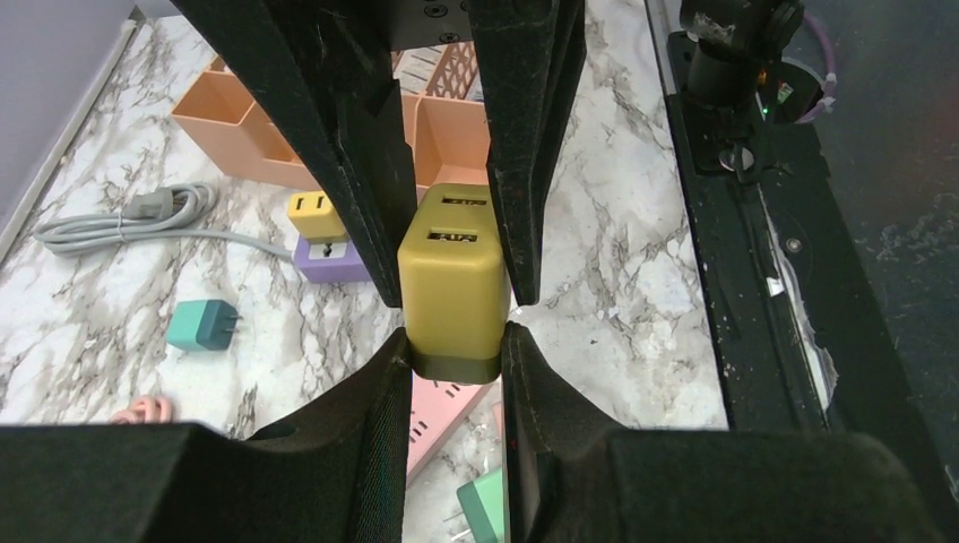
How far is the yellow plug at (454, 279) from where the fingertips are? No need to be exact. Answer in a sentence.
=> From the fingertips, the distance to the yellow plug at (454, 279) comes to 0.03 meters.
